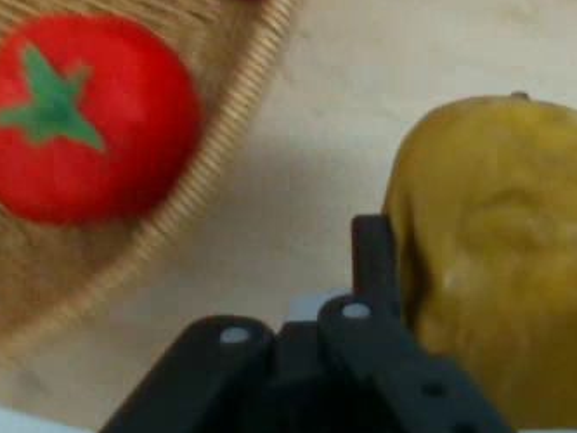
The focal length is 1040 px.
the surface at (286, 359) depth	0.15 m
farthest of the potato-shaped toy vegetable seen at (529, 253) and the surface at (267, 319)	The surface at (267, 319)
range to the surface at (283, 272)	0.40 m
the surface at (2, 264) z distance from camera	0.41 m
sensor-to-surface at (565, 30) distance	0.38 m
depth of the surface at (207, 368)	0.14 m
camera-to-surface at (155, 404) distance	0.13 m
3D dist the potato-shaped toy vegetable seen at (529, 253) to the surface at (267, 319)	0.23 m
